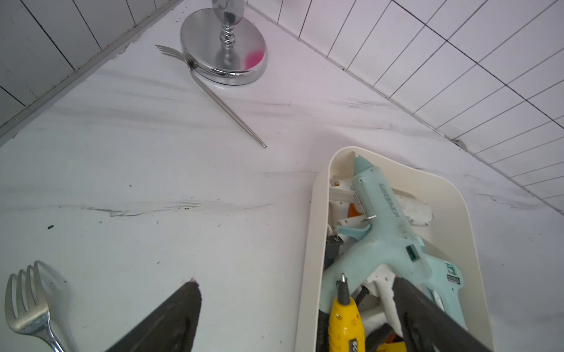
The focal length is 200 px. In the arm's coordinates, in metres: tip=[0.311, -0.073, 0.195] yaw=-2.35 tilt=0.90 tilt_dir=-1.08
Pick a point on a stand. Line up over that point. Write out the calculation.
Stand: at (224, 52)
Spot straight below the gripper: (240, 269)
Error right in the image ≈ -0.057 m
Error up in the image ≈ 0.321 m
Image right, in the arm's axes = (cos(yaw), sin(yaw)) = (cos(-2.35), sin(-2.35)) = (-0.703, -0.711)
Image up, in the arm's axes = (-sin(yaw), cos(yaw)) = (0.711, -0.703)
Move = error right × image right + error up × image up = -0.057 × (-0.703, -0.711) + 0.321 × (0.711, -0.703) = (0.268, -0.185) m
Target = tip + move = (0.311, -0.073) + (0.268, -0.185) = (0.579, -0.258) m
Length of the move = √(0.268² + (-0.185)²) = 0.326 m
Lined up before the move (within 0.02 m)? 0.326 ≥ 0.02, so no
